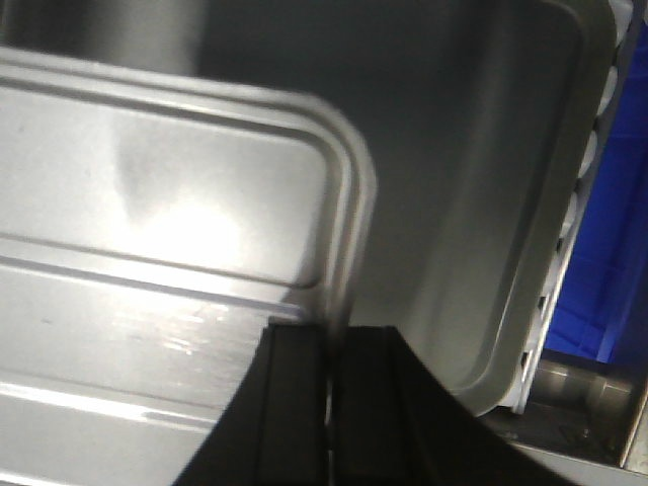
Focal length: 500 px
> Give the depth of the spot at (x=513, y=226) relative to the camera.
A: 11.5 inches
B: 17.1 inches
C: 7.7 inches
A
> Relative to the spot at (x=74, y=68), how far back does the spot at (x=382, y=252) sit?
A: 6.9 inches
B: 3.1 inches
A
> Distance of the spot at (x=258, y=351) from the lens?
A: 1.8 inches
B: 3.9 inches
B
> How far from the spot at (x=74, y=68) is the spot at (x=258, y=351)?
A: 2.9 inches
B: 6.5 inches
A
